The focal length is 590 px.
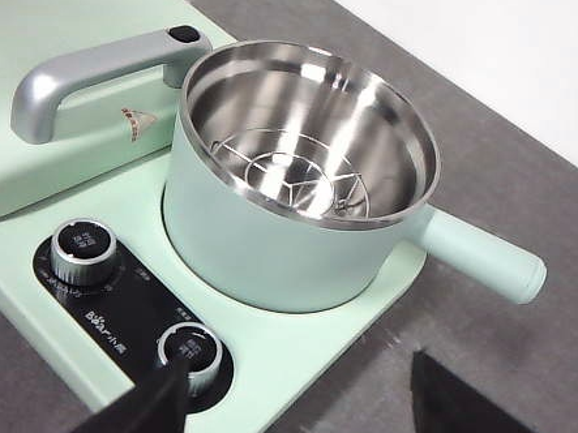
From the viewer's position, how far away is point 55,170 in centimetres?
34.4

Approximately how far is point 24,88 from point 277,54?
0.149m

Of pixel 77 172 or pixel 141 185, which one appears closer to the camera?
pixel 77 172

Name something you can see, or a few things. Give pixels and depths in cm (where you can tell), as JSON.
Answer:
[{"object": "small steamer", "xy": [300, 227], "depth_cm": 29.5}, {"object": "wire rack", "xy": [290, 178]}]

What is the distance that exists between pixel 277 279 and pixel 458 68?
495mm

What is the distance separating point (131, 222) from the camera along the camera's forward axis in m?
0.363

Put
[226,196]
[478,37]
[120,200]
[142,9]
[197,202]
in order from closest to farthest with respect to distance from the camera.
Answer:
[226,196] → [197,202] → [120,200] → [142,9] → [478,37]

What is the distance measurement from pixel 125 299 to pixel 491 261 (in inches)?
8.26

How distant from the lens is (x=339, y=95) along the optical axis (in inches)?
15.13

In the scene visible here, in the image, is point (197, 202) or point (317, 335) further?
point (317, 335)

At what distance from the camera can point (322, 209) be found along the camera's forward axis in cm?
36.4

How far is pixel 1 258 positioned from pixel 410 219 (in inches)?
8.76

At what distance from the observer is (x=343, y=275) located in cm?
33.6

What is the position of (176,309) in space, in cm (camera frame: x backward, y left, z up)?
(-32.8, 6.3, -5.2)

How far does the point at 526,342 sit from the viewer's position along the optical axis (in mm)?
468

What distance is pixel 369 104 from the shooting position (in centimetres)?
36.8

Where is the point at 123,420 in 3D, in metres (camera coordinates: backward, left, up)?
(-0.092, 0.026, -0.032)

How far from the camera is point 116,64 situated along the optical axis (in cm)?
35.0
